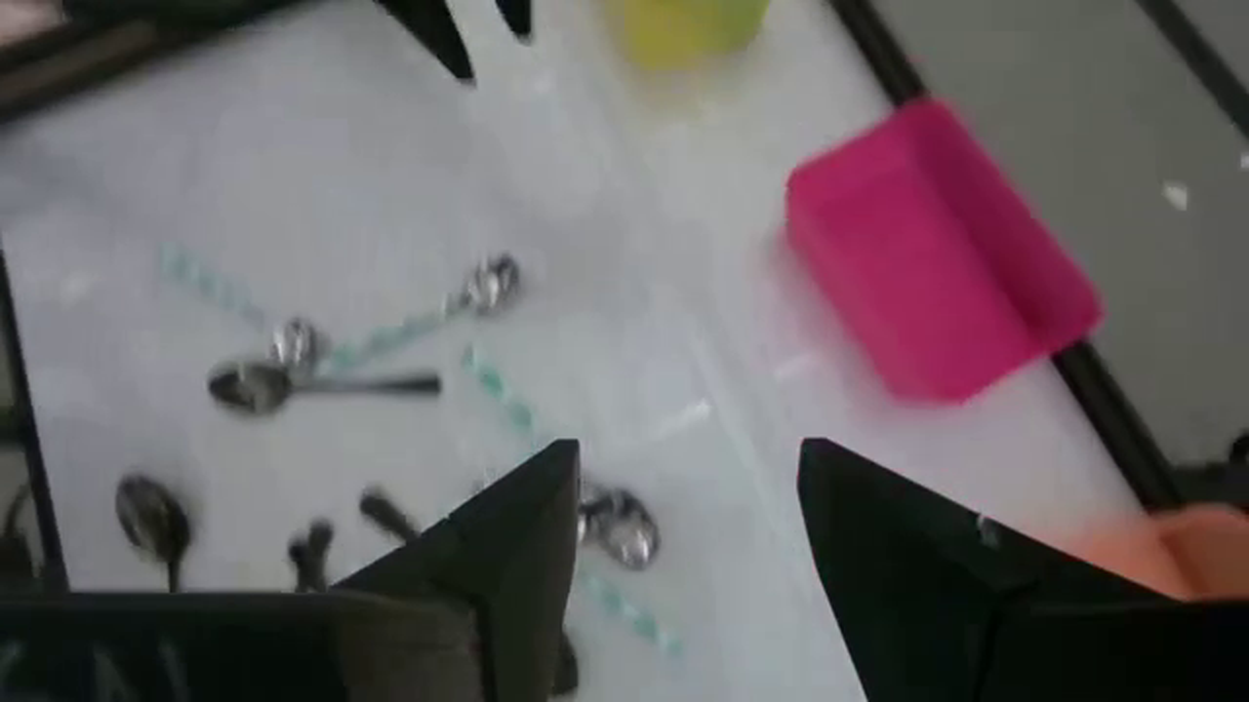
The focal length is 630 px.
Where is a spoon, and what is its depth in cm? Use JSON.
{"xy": [153, 519], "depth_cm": 44.3}
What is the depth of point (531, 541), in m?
0.073
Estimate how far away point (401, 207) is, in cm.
51.1
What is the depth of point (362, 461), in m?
0.465
